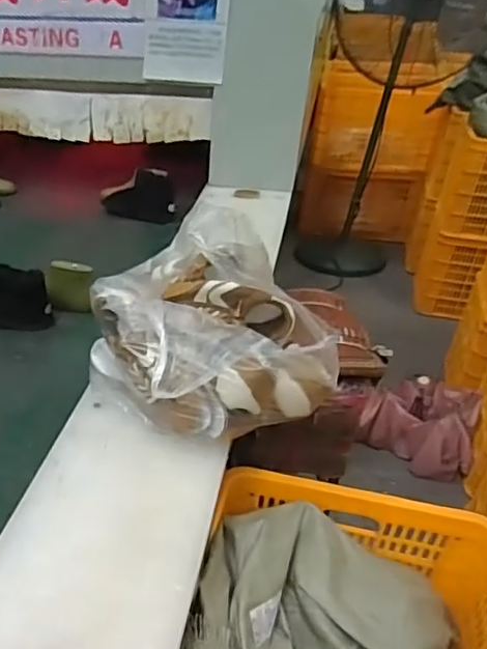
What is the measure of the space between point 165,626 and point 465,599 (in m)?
0.56

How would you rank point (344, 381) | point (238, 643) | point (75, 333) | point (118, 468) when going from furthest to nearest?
point (344, 381), point (75, 333), point (118, 468), point (238, 643)

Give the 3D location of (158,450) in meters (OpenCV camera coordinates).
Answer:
(-0.121, 0.180, 0.817)

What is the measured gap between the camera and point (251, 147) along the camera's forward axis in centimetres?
179.2

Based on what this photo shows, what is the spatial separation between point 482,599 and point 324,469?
2.119 feet

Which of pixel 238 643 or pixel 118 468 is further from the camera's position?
pixel 118 468

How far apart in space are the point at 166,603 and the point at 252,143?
1.42 meters

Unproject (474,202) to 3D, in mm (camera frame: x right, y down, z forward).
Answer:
(922, -464, 2769)

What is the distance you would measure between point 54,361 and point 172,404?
37.0 cm

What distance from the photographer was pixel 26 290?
1.15m

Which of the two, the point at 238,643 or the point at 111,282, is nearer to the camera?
the point at 238,643

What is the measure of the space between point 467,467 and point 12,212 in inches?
63.90

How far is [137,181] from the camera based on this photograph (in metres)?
1.75

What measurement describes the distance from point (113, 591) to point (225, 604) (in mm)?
177

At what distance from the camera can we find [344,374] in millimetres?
1345

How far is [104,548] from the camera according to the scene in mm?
656

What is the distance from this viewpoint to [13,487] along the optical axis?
31.10 inches

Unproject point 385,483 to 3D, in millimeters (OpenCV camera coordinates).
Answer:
(476, 551, 2053)

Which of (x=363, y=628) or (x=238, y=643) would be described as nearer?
(x=238, y=643)

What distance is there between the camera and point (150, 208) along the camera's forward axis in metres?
1.75

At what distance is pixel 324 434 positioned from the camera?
143.7 centimetres

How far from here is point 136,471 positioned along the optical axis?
77.2 cm

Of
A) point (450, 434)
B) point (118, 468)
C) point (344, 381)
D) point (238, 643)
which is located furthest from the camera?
point (450, 434)
